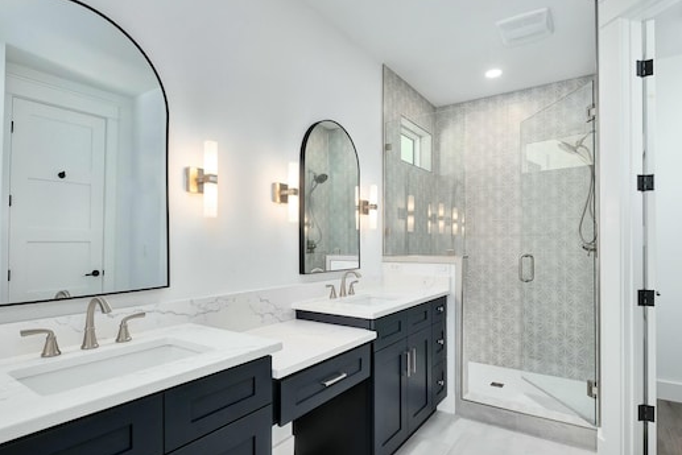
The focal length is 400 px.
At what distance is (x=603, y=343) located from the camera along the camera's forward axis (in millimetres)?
2183

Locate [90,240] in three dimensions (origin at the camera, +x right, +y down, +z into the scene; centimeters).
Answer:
(-92, 5, 149)

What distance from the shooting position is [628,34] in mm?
2152

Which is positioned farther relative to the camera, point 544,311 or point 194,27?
point 544,311

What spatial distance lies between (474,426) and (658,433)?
1.17 metres

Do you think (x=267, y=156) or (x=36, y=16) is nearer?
(x=36, y=16)

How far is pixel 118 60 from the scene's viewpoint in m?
1.60

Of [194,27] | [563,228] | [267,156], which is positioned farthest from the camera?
[563,228]

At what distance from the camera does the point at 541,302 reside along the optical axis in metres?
3.06

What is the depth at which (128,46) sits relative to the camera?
1.63 meters

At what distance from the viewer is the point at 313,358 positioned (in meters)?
1.57

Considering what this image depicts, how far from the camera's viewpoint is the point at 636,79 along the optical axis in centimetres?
213

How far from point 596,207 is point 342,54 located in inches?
77.7

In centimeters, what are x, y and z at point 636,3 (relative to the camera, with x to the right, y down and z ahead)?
(152, -115, 204)

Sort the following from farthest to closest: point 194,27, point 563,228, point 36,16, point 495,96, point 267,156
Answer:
point 495,96
point 563,228
point 267,156
point 194,27
point 36,16

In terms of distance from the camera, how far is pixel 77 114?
1473 millimetres

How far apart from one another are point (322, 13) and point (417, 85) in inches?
54.7

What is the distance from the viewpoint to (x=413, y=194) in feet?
11.4

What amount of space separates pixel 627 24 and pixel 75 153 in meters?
2.74

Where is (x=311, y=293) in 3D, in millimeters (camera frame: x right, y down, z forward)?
(-177, 413, 2442)

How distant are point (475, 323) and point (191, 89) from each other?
326 cm

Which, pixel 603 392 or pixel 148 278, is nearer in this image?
pixel 148 278

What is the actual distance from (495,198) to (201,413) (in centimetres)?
339
